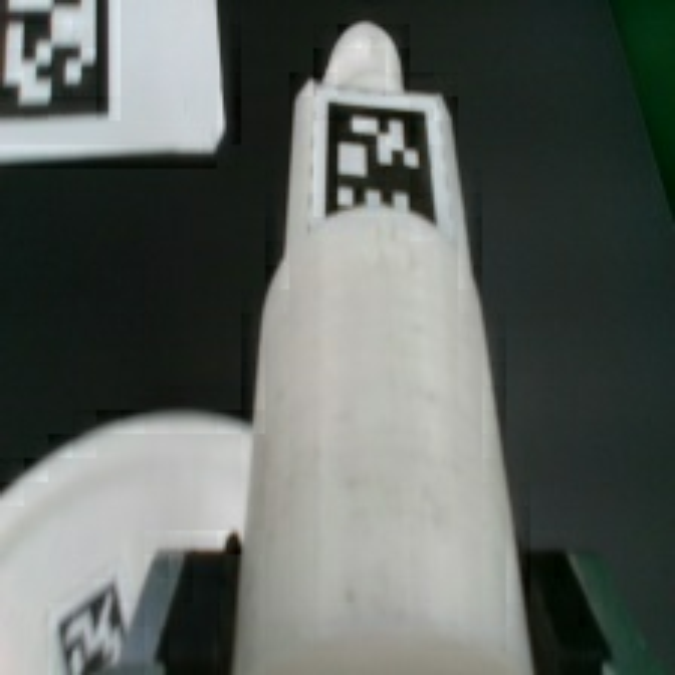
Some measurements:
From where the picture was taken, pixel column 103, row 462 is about 7 inches away.
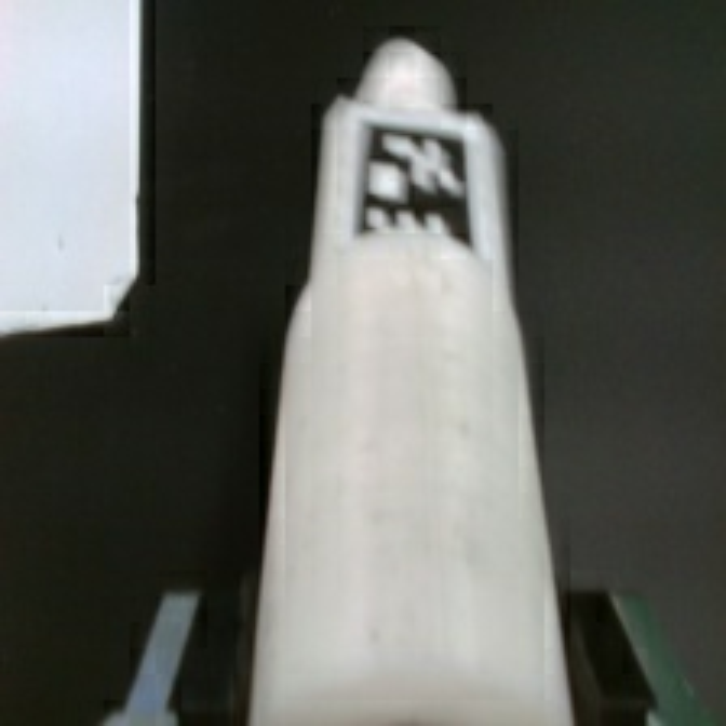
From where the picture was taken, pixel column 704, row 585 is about 4 inches away.
